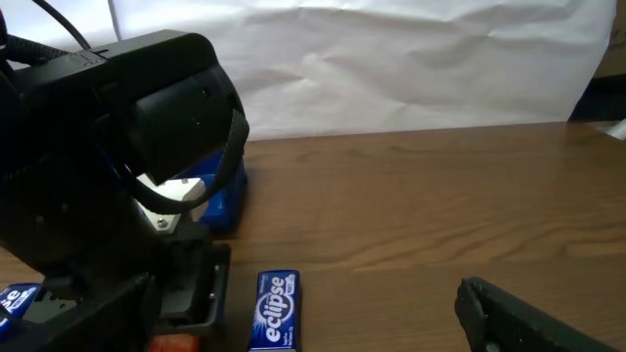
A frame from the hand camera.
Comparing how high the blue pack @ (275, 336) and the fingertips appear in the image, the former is lower.
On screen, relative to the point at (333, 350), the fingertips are higher.
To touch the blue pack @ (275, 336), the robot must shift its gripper 1.1 in to the left, 5.7 in down and 3.2 in forward.
